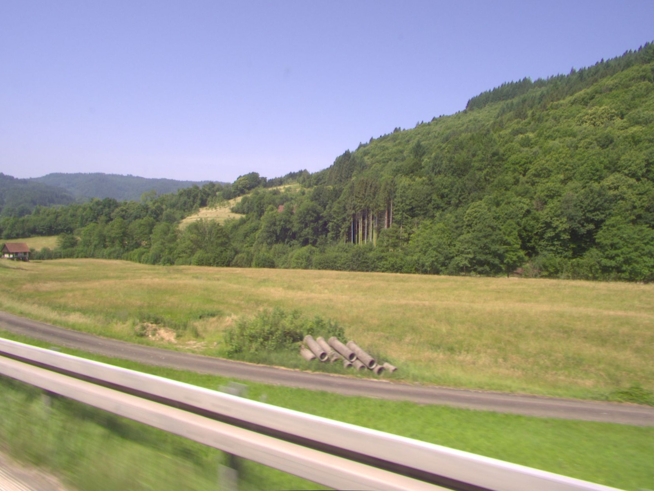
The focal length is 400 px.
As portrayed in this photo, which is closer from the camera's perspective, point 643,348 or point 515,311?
point 643,348

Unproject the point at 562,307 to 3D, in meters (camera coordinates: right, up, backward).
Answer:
(31.11, -7.84, -53.11)

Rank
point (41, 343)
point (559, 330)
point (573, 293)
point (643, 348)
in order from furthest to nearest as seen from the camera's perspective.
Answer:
1. point (573, 293)
2. point (559, 330)
3. point (643, 348)
4. point (41, 343)

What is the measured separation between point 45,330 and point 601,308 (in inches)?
2633

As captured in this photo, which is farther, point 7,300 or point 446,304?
point 446,304

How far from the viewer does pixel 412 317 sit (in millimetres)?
48049

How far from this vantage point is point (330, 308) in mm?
54680

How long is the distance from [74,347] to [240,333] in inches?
410

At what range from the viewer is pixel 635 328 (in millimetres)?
41731

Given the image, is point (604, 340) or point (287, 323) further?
point (604, 340)

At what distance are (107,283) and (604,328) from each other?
81.1 m

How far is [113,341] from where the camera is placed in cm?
2739

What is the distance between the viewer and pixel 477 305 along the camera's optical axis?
54.7 meters

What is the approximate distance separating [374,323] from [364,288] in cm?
3117

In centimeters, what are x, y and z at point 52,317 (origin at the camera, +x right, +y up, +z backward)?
(-2106, -533, -3054)

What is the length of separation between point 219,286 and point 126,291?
50.5 feet

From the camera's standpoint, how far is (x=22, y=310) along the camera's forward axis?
3146cm

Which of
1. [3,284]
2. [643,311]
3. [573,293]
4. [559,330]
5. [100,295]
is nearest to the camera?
[559,330]

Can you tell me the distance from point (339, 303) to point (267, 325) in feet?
98.1

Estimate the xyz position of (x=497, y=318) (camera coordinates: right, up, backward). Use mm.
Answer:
(19717, -8163, -46451)

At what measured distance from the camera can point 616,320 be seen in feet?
148

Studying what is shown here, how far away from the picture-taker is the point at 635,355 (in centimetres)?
3538

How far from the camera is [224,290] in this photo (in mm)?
69395
